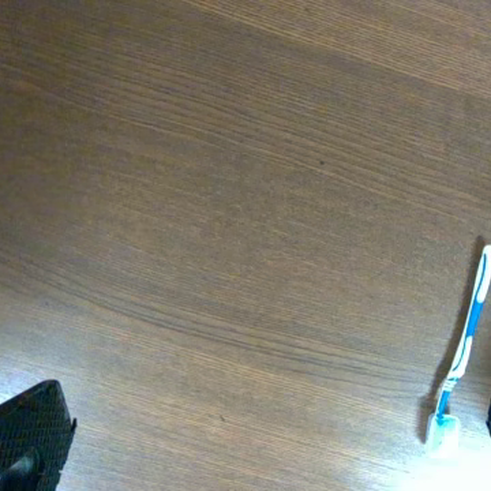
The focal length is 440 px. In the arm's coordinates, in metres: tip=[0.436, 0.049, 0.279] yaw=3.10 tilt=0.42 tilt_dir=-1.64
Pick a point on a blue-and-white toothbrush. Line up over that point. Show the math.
Blue-and-white toothbrush: at (442, 438)
Spot straight below the gripper: (279, 273)
Gap right in the image ≈ 0.146 m
Gap up in the image ≈ -0.146 m
Image right, in the arm's axes = (cos(yaw), sin(yaw)) = (cos(3.10), sin(3.10)) = (-0.999, 0.042)
Image up, in the arm's axes = (-sin(yaw), cos(yaw)) = (-0.042, -0.999)
Move = gap right × image right + gap up × image up = 0.146 × (-0.999, 0.042) + (-0.146) × (-0.042, -0.999) = (-0.140, 0.152) m
New position = tip + move = (0.436, 0.049) + (-0.140, 0.152) = (0.296, 0.201) m
Distance to move = √((-0.140)² + 0.152²) = 0.207 m
Lined up before moving (within 0.02 m)? 0.207 ≥ 0.02, so no
